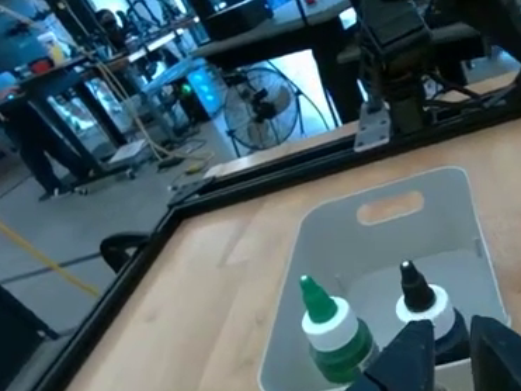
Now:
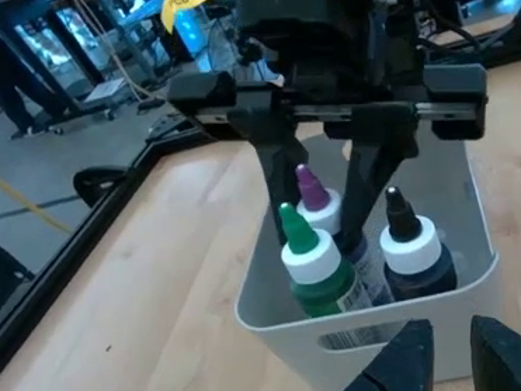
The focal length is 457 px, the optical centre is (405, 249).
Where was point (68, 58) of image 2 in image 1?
[93, 123]
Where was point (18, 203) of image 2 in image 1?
[43, 262]
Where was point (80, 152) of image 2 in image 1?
[103, 211]
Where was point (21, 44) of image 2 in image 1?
[52, 113]
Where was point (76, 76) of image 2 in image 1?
[101, 139]
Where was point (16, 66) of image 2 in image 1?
[46, 134]
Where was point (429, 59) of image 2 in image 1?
[436, 119]
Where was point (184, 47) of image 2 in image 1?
[202, 107]
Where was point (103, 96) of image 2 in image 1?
[125, 157]
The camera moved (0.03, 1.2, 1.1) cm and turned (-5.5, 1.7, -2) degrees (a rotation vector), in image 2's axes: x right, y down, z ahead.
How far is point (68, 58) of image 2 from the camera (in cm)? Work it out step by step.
Match in image 1: (93, 123)
Lens distortion: too large to triangulate
Depth ≈ 365.8 cm
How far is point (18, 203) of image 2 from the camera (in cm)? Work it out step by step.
Match in image 1: (43, 262)
Lens distortion: too large to triangulate
Depth ≈ 278.7 cm
